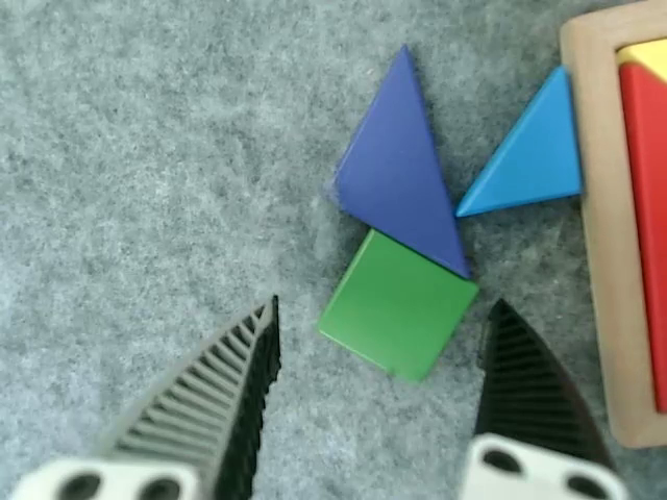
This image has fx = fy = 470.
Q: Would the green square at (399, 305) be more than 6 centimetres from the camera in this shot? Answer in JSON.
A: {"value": true}
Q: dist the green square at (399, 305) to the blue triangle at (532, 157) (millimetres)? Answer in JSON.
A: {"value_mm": 54}
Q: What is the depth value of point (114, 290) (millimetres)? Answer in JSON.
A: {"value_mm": 153}
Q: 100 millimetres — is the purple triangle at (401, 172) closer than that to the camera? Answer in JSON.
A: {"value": false}
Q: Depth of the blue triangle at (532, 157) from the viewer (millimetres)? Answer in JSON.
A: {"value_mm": 128}
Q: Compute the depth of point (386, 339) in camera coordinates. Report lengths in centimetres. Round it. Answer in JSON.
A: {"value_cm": 14}
